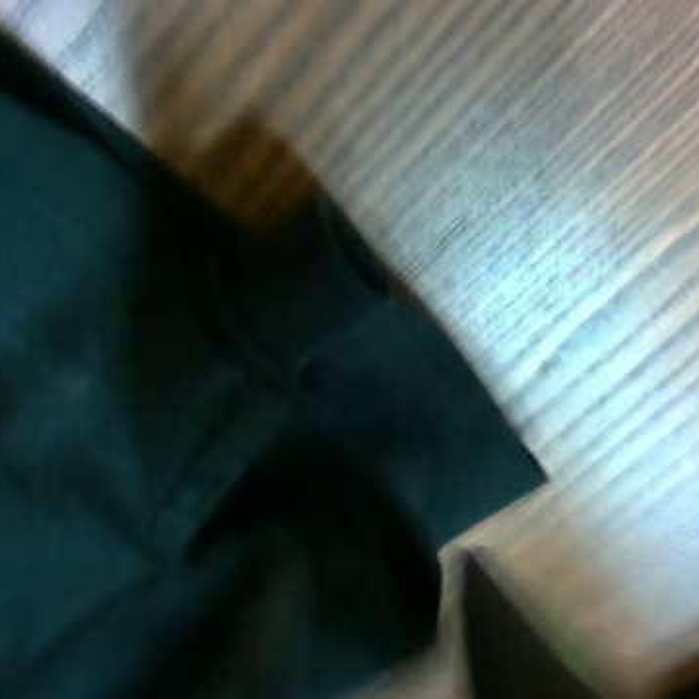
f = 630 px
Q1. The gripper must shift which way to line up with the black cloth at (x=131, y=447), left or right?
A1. The answer is left.

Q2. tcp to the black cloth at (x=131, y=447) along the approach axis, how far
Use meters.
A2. 0.061 meters more.

